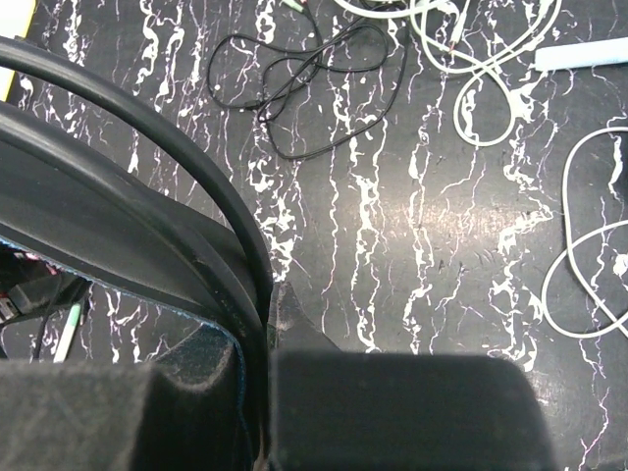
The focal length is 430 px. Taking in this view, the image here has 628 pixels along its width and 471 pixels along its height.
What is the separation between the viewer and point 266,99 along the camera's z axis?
1.757ft

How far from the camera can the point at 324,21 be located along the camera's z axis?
52.7 cm

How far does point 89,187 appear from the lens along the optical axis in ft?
0.275

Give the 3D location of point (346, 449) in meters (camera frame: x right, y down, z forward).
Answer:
(0.002, 0.015, 0.030)

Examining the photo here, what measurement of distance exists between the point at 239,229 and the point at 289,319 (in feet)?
0.092

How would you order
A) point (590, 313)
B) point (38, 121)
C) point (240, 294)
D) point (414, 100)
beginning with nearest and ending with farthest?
point (38, 121) < point (240, 294) < point (590, 313) < point (414, 100)

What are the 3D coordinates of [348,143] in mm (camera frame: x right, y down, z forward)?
(40, -108, 510)

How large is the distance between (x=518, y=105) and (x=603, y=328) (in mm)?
245

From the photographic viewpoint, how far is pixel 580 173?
0.455 m

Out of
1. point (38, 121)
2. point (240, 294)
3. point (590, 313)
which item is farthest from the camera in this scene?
point (590, 313)

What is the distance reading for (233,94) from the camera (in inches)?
21.52

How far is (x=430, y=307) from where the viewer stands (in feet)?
1.564

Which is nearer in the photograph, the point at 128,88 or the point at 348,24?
the point at 348,24

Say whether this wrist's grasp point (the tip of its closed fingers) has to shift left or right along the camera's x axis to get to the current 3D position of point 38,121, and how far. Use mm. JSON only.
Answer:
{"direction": "left", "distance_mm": 36}

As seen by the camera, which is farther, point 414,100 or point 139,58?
point 139,58

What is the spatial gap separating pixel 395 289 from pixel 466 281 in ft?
0.247

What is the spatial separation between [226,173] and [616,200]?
0.430 meters

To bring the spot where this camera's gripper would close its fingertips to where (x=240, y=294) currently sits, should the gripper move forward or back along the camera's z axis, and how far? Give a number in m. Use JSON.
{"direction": "back", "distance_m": 0.049}

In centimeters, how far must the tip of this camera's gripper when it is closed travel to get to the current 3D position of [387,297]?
35.7

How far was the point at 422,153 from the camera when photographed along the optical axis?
0.491 meters

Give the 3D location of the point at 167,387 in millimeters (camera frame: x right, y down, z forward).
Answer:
(-14, 15, 40)

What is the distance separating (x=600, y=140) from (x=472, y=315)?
0.221 m

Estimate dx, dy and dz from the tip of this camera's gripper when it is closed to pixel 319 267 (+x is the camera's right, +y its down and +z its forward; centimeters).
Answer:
(2.3, 1.9, 35.8)

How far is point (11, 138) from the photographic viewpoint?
3.03 inches

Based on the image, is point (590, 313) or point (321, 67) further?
point (321, 67)

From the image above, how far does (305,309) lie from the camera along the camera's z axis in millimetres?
506

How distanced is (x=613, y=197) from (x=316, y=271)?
12.44 inches
